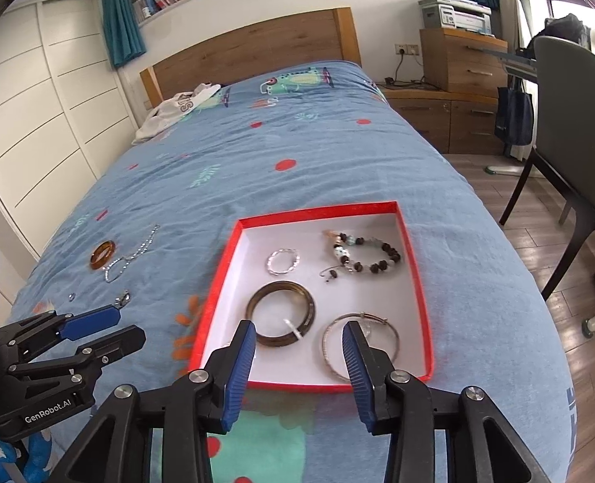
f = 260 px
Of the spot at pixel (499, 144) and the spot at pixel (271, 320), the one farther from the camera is the spot at pixel (499, 144).
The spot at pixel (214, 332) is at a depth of 25 cm.
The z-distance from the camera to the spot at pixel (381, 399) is 7 cm.
